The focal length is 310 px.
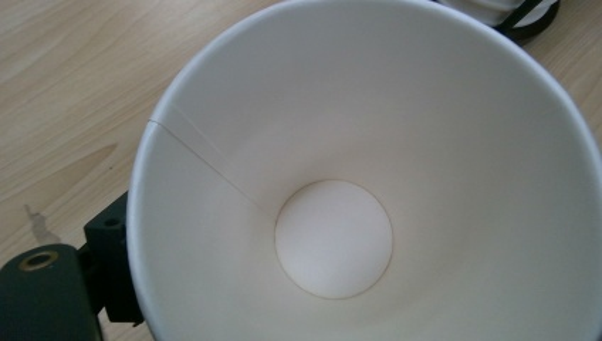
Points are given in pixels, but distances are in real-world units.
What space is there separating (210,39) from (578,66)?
24.7 cm

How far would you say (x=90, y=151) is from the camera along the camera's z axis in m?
0.168

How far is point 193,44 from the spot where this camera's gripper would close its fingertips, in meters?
0.141

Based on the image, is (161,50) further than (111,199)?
Yes

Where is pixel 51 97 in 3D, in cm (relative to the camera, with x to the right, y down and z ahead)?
(-14.4, -4.2, 17.7)

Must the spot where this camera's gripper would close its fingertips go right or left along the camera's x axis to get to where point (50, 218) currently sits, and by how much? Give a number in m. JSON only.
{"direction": "left", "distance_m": 0.139}

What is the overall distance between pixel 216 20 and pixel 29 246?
6.50 inches

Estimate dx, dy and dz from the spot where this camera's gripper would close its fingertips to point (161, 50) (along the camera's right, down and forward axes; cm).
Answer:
(-9.7, -8.1, 7.8)

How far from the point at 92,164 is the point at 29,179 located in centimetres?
3.2

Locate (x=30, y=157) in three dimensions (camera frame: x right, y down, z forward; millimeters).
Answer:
(-146, -7, 165)

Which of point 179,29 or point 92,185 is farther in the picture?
point 179,29

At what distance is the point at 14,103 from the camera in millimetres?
174

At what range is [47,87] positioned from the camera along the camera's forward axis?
7.02 inches

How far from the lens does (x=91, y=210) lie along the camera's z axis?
15.9 cm

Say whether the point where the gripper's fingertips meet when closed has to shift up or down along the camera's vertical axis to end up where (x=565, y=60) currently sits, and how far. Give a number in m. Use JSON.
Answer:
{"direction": "up", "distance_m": 0.082}

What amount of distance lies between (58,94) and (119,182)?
68 mm

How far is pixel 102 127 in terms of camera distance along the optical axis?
173 mm

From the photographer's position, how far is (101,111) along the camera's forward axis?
0.577 feet

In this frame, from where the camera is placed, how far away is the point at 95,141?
170mm

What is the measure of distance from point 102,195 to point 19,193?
4.2cm

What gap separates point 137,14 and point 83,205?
12.5cm

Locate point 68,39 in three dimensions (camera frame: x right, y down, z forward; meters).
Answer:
(-0.143, -0.081, 0.189)

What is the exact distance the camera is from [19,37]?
18.7cm

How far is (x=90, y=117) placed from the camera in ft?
0.572
